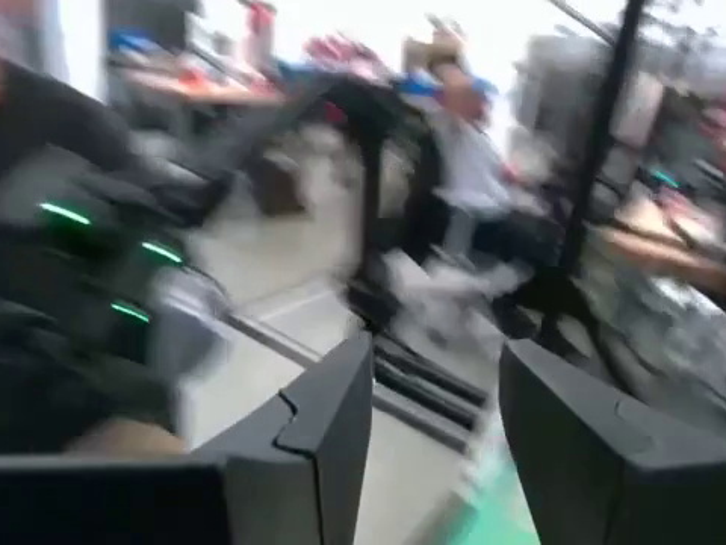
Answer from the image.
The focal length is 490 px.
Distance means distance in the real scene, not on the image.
straight-line distance the spot at (x=403, y=492) to the spot at (x=570, y=297): 11 inches
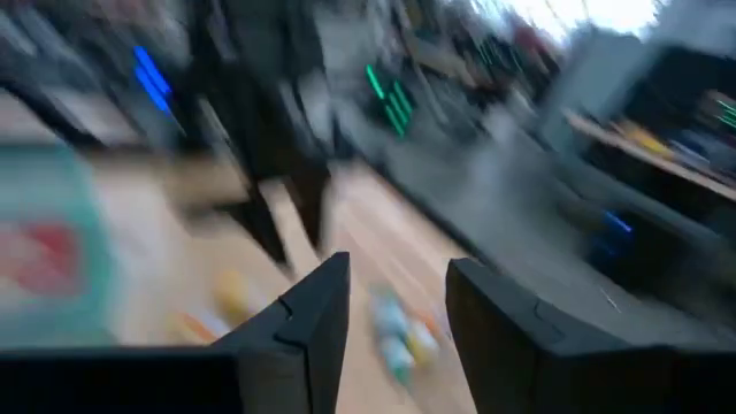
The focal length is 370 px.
straight-line distance the spot at (x=207, y=257) to the spot at (x=174, y=206): 5 inches
